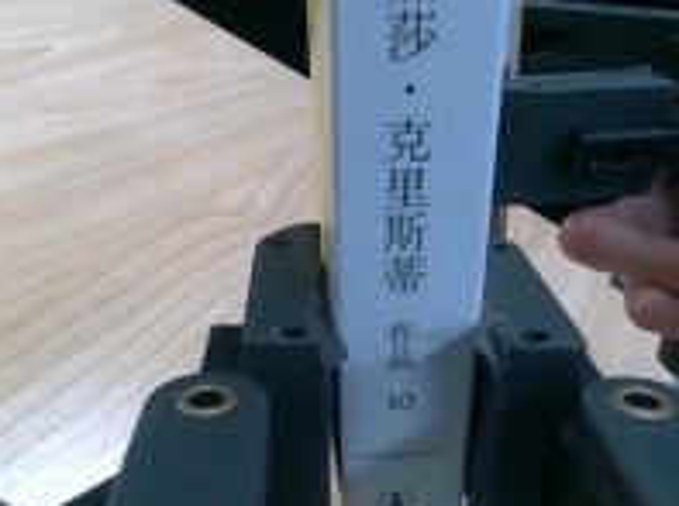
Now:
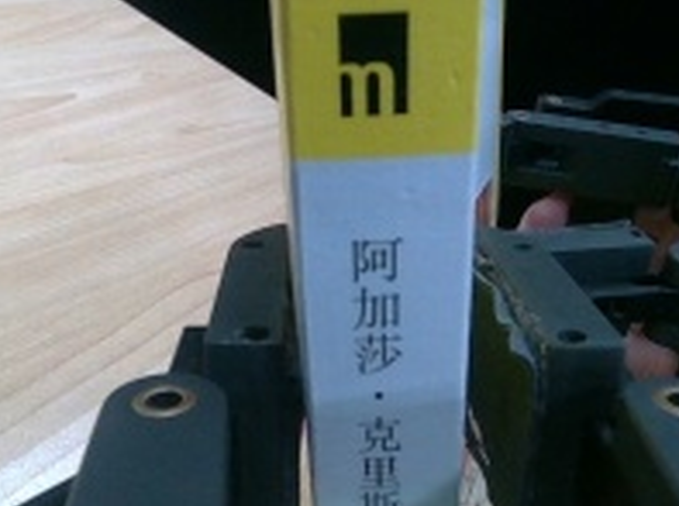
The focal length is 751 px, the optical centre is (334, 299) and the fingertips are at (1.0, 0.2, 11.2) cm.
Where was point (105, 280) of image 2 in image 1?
[92, 225]
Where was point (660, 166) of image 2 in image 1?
[666, 43]
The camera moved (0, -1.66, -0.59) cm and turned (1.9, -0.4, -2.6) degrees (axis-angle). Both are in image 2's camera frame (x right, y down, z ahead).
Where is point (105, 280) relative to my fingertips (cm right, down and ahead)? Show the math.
Match in image 1: (92, 225)
Lens distortion: small
Without the rotation = (92, 225) rotated by (-1.9, 0.4, 2.6) degrees = (101, 239)
Disparity in y = 239 - 280 = -41 px
Pixels from centre = 239 - 299 = -60 px
Depth = (focal length × move down - pixels from centre × move ahead) / disparity = (751 × (-1.66) - (-60) × (-0.59)) / (-41) = (-1246.66 - 35.4) / (-41) = -1282.06 / (-41) = 31.3 cm
Right of the camera = (x - centre x) × depth / focal length = (105 - 334) × 31.3 / 751 = -9.5 cm
Down from the camera = (y - centre y) × depth / focal length = (280 - 299) × 31.3 / 751 = -0.8 cm
From the fingertips = (right, down, depth) - fingertips = (-9.5, -0.8, 31.3) - (1.0, 0.2, 11.2) = (-10.5, -1.0, 20.1) cm
Would the fingertips close on that exact spot? no
